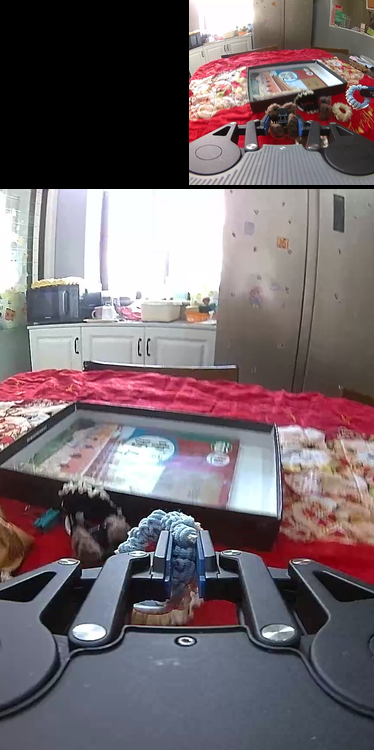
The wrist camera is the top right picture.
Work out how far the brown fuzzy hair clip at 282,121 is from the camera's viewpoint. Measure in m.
0.132 meters from the camera.

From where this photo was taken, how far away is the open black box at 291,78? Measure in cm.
38.9 centimeters from the camera.

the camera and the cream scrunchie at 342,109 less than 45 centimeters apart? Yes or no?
Yes

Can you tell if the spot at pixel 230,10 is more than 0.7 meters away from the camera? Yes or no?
Yes

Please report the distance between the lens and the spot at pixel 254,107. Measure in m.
I'd say 0.251 meters.

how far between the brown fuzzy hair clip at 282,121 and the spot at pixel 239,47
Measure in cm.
Approximately 180.3 centimeters.

